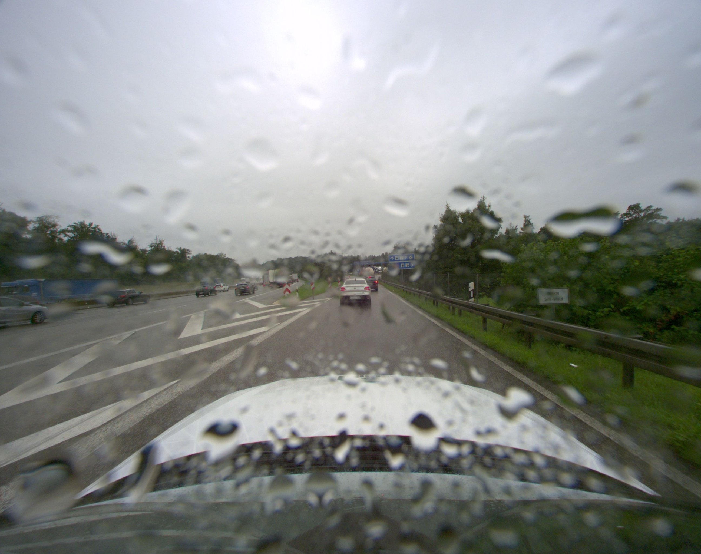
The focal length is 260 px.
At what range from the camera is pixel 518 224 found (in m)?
17.6

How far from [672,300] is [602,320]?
104 centimetres

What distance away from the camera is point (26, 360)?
578cm

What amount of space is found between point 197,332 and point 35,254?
9114cm

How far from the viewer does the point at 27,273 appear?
200ft

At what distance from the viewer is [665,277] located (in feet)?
16.3

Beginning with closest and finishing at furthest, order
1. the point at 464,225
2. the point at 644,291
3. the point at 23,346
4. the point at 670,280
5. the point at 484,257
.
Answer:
the point at 670,280
the point at 644,291
the point at 23,346
the point at 484,257
the point at 464,225

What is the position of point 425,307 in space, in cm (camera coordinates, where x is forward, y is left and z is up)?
(1225, -326, -150)

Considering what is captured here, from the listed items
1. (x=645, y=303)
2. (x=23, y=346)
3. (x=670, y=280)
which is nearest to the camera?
(x=670, y=280)

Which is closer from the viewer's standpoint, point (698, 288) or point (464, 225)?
point (698, 288)

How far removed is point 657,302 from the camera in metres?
4.87

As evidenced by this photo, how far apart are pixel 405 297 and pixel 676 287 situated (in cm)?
1473

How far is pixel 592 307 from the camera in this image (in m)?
5.23

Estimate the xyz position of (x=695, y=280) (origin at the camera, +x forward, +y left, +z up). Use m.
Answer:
(4.51, -5.85, -0.08)

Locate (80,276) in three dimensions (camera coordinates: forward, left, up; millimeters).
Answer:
(75386, 79127, -280)

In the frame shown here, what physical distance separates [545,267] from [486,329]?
2.23 metres

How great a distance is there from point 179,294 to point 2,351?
4019 centimetres

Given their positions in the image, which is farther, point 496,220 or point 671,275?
point 496,220

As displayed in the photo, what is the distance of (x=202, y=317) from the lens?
1174 cm

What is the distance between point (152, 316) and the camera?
1345 cm

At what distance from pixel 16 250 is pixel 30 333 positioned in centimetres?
10541

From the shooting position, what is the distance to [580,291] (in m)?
5.54
